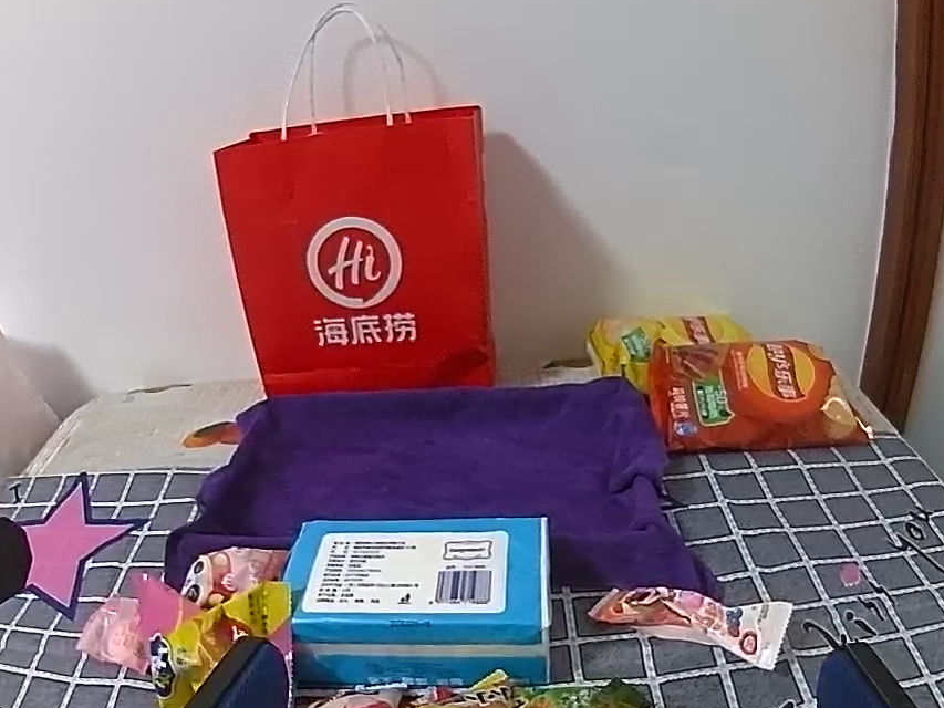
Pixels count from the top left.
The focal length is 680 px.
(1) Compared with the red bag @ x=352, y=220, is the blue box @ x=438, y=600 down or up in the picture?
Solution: down
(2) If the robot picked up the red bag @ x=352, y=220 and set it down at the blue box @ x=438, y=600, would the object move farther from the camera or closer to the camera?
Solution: closer
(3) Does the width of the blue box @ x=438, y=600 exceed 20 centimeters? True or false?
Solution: false
